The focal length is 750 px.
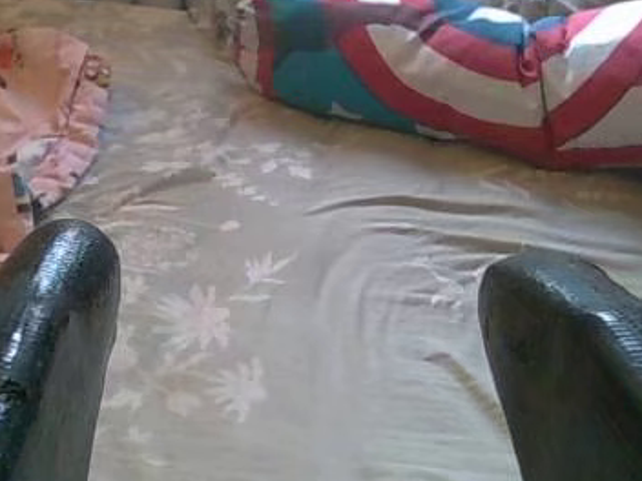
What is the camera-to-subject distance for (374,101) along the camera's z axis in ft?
3.260

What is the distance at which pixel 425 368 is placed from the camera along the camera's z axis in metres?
0.662

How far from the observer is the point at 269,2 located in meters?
1.011

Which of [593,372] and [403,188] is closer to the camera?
[593,372]

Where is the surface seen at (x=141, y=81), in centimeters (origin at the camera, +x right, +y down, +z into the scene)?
(-27.6, -24.4, 110.3)

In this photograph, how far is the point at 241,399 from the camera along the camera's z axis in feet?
1.981

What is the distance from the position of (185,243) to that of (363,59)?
37.3 cm

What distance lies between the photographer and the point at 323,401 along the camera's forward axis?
2.013 ft

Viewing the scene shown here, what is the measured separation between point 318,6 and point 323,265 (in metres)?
0.408

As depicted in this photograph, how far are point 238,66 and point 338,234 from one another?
466mm

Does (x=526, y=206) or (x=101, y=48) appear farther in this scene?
(x=101, y=48)

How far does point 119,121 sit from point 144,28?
37.3 centimetres

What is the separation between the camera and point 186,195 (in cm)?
85.0

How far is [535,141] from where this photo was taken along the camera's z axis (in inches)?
37.45

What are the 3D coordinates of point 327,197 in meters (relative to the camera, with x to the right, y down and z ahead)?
(0.005, -0.051, 0.880)

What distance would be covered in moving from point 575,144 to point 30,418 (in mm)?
943

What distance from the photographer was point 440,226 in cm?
84.8

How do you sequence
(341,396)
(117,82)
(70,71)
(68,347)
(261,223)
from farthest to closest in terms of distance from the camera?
(117,82) > (70,71) > (261,223) > (341,396) > (68,347)

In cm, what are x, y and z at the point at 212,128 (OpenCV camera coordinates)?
(-15.1, -15.4, 100.2)

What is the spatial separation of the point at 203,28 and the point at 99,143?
464 millimetres

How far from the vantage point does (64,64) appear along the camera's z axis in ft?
3.192

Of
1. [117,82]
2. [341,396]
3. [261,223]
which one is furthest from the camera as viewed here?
[117,82]

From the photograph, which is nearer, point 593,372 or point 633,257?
point 593,372
